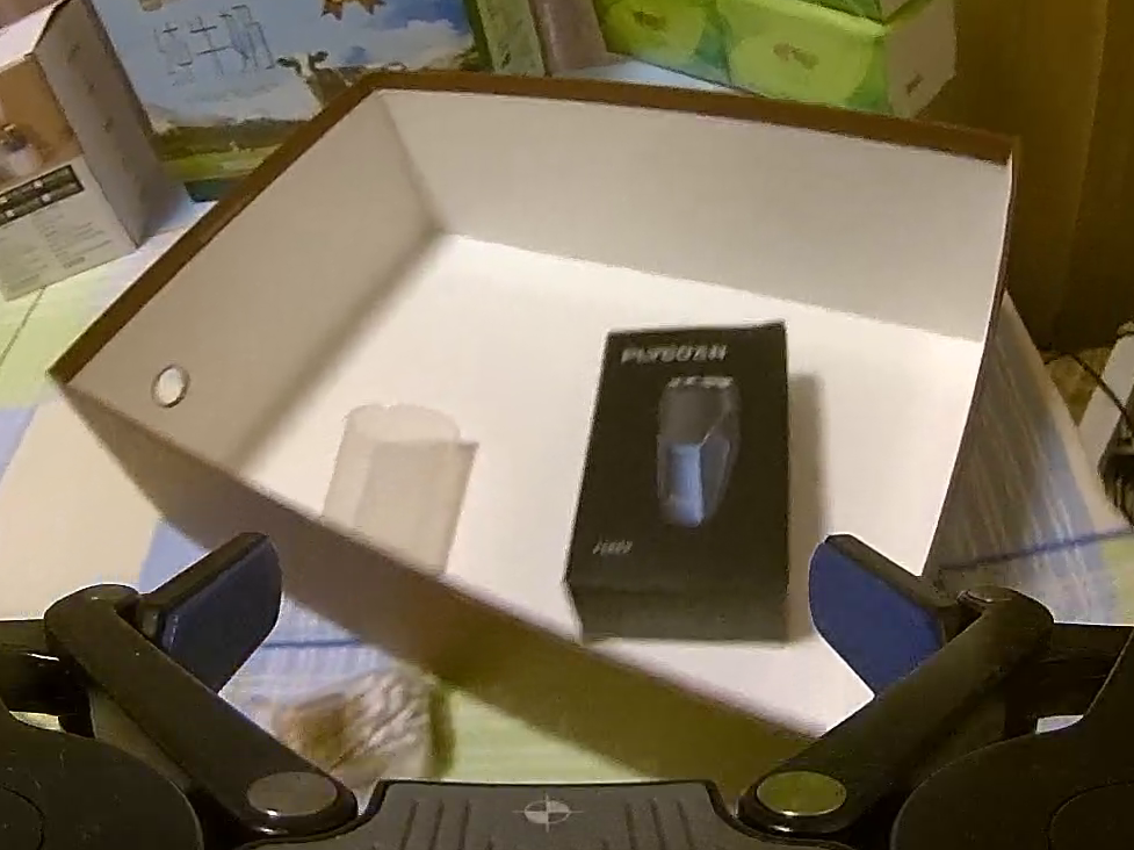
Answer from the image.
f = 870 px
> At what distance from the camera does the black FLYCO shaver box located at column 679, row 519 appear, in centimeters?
30.3 centimeters.
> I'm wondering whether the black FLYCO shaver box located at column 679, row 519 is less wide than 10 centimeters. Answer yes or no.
Yes.
